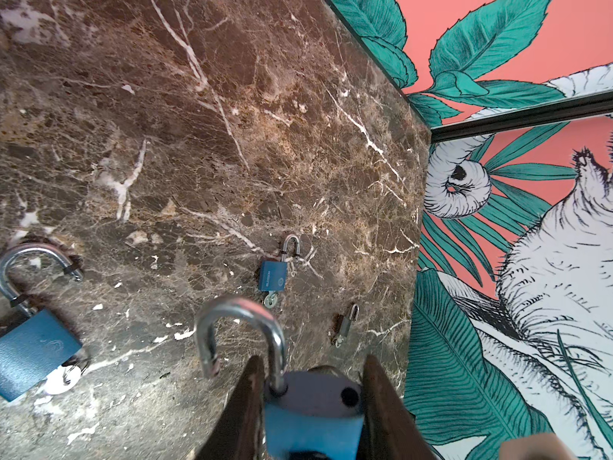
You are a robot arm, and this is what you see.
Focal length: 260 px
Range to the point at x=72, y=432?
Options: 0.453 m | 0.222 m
0.222 m
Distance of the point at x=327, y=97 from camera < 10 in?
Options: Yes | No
No
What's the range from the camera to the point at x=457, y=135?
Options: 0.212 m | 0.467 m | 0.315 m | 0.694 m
0.694 m
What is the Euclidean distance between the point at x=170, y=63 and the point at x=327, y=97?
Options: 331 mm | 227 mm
227 mm
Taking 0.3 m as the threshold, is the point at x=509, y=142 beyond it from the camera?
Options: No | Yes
Yes
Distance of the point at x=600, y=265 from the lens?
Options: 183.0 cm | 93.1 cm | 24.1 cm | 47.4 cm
47.4 cm
